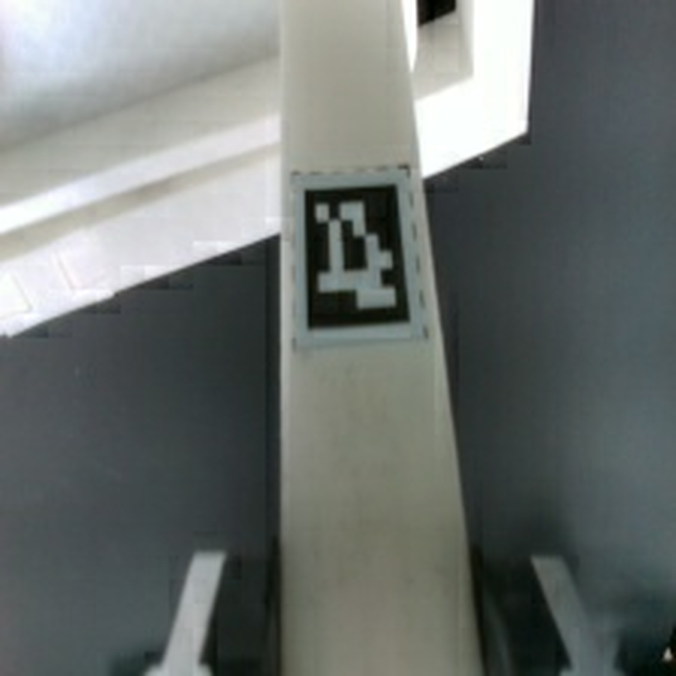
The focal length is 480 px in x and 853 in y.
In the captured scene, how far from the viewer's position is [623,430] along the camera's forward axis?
0.318 meters

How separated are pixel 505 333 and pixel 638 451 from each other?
0.132m

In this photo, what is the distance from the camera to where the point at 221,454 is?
303 millimetres

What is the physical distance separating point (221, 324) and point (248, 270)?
0.028 m

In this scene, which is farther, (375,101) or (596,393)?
(596,393)

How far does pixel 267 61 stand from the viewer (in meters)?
0.194

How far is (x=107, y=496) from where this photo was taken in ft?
1.028

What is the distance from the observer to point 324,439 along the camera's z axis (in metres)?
0.083

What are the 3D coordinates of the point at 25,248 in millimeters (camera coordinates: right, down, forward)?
(-127, -19, 191)

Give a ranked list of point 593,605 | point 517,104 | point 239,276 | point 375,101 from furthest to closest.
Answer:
point 593,605, point 239,276, point 517,104, point 375,101

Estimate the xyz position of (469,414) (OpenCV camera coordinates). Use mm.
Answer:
(80, 29, 301)

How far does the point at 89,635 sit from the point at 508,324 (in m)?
0.350

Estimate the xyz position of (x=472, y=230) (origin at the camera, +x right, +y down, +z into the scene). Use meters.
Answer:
(0.065, -0.029, 0.241)

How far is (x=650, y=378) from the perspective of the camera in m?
0.299

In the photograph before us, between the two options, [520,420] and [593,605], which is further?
[593,605]

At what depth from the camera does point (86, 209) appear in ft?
0.621

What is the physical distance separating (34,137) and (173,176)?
0.217ft

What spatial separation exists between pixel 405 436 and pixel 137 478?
0.269 m

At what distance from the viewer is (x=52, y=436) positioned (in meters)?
0.286

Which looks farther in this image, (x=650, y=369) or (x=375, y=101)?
(x=650, y=369)

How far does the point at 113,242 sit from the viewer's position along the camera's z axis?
0.627 ft

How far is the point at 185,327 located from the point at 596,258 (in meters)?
0.220

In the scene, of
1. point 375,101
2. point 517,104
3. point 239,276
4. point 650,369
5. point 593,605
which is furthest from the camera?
point 593,605
